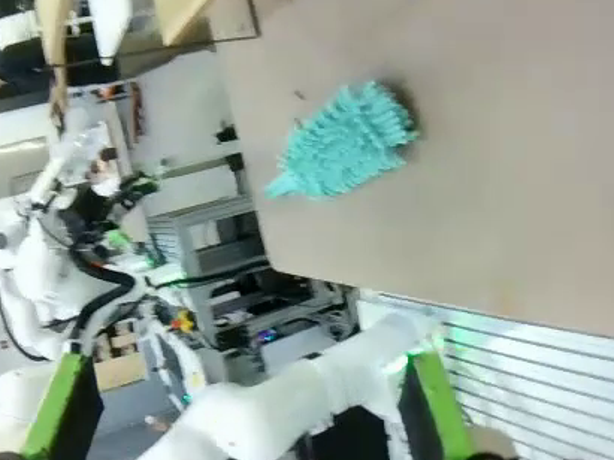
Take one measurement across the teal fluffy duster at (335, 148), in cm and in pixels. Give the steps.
Physical size ≈ 10.6 cm
Edges: (318, 113), (354, 187)
Apparent size = √((354 - 318)² + (187 - 113)²) = 82 px
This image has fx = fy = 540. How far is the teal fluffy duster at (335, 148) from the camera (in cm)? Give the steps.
Depth = focal length × physical size / apparent size = 540 × 10.6 / 82 = 69.8 cm
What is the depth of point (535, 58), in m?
0.40
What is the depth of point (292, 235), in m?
0.94
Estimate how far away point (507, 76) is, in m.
0.44
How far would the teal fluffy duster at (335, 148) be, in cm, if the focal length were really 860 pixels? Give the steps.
Depth = focal length × physical size / apparent size = 860 × 10.6 / 82 = 111.2 cm
